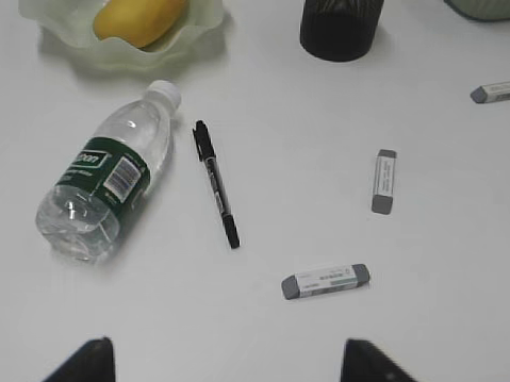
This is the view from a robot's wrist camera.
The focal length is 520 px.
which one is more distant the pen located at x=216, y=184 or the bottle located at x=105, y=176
The more distant is the pen.
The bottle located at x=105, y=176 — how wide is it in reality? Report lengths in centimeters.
6.3 cm, roughly.
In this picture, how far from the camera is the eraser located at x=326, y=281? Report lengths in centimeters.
That's 38.6 cm.
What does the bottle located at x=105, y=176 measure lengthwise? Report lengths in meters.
Roughly 0.176 m.
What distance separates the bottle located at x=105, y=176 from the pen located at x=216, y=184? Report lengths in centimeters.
Looks like 10.0 cm.
